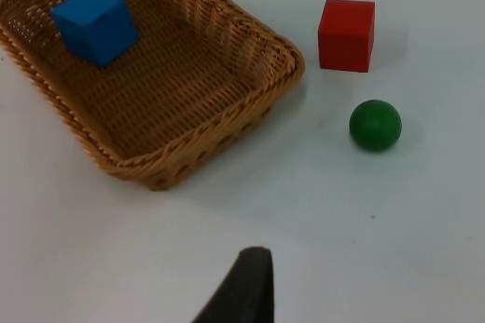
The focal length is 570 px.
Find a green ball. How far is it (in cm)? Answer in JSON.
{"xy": [375, 125], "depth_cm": 45.7}
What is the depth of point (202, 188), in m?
0.468
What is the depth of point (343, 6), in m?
0.532
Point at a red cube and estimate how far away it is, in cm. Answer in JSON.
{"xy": [345, 33], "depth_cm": 51.0}
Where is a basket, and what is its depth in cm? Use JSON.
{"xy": [280, 51], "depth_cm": 48.2}
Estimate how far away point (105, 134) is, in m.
0.496
